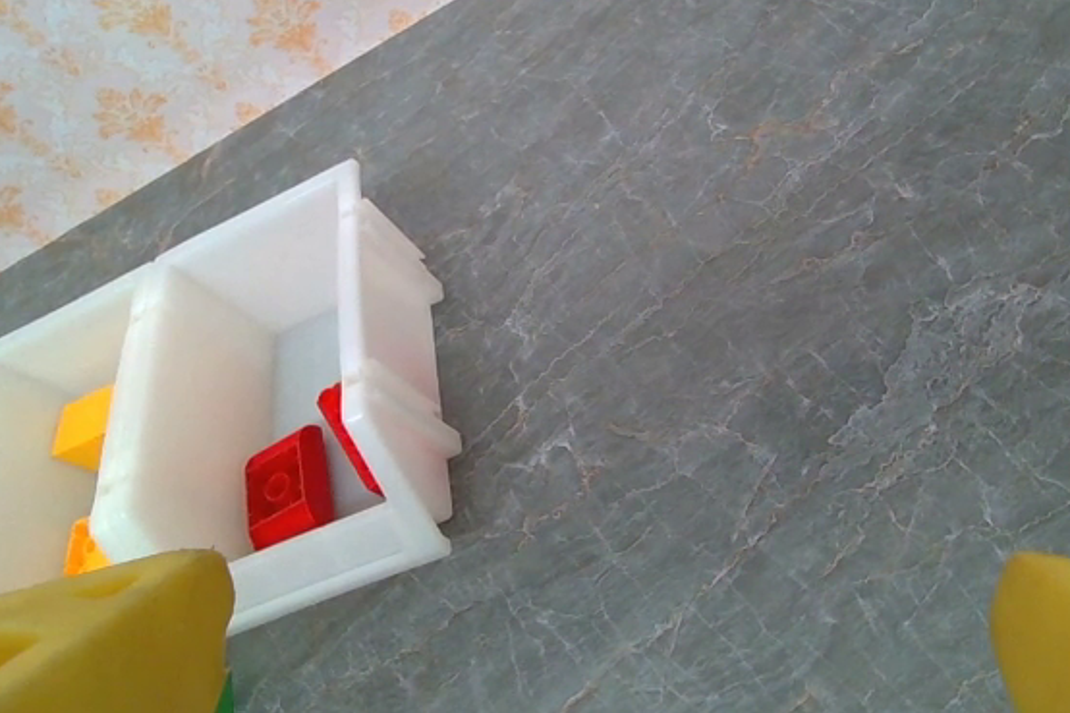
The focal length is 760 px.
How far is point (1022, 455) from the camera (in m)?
0.256
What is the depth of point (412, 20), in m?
0.559
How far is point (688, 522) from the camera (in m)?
0.289
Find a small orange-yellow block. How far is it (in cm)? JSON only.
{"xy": [84, 422], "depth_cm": 40.5}
